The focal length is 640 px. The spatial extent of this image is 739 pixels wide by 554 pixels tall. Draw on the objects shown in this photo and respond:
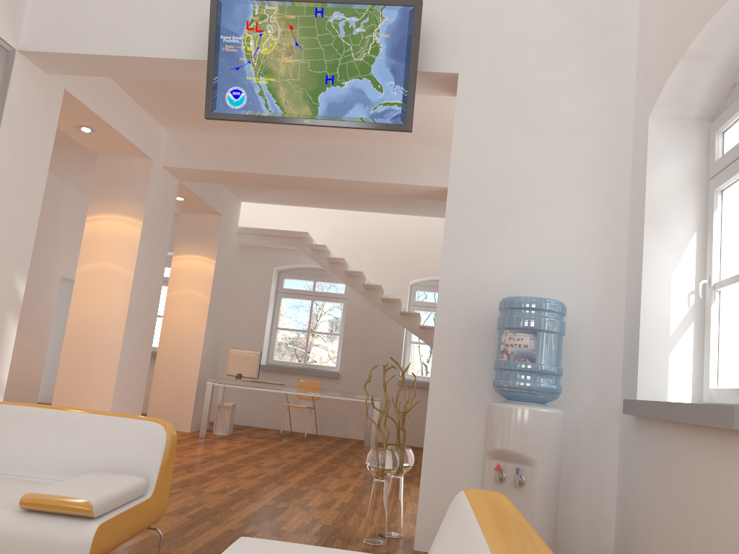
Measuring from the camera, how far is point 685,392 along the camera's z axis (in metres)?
3.44

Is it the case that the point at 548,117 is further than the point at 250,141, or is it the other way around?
the point at 250,141

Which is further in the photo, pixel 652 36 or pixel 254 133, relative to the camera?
pixel 254 133

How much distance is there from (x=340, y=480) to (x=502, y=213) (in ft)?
10.6

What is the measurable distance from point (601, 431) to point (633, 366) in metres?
0.45

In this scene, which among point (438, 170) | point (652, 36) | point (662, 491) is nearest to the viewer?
point (662, 491)

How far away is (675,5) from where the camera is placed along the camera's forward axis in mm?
3420

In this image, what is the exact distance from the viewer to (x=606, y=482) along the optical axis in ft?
12.1

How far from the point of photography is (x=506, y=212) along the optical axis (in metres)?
4.01

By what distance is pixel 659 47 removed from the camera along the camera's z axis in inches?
143

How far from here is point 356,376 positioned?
1031cm

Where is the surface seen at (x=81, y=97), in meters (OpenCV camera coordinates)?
(-2.44, -1.52, 5.42)

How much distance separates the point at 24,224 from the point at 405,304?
6.49 meters

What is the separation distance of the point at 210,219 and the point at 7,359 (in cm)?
446

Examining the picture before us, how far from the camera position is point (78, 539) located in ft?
7.25

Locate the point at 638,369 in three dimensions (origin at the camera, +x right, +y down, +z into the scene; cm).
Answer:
(146, 50, 348)

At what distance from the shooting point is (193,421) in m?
8.58

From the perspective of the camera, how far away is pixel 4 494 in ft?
8.13

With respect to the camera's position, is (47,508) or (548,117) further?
(548,117)

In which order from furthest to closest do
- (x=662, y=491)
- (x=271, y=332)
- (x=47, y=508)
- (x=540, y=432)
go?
(x=271, y=332), (x=540, y=432), (x=662, y=491), (x=47, y=508)

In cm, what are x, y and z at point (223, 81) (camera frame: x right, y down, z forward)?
(-97, -130, 424)

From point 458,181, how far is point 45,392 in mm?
9001

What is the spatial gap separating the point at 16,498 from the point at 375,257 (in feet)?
27.5
